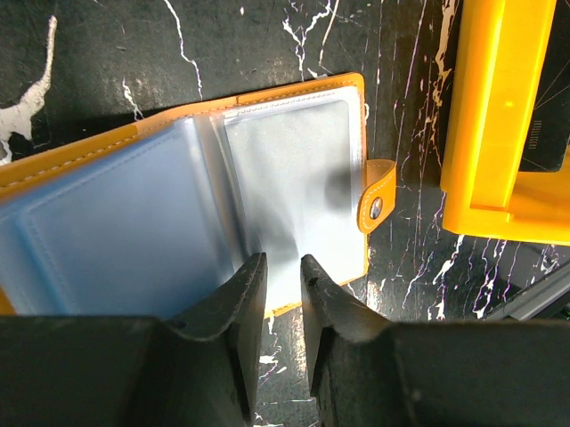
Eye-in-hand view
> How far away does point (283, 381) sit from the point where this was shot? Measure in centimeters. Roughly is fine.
20 centimeters
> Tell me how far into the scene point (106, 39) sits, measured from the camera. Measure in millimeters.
100 millimeters
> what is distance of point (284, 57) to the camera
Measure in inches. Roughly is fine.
5 inches
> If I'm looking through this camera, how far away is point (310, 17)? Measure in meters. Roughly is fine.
0.13 meters
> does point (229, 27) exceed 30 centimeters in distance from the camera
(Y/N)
N
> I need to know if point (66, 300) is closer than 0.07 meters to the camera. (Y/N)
N
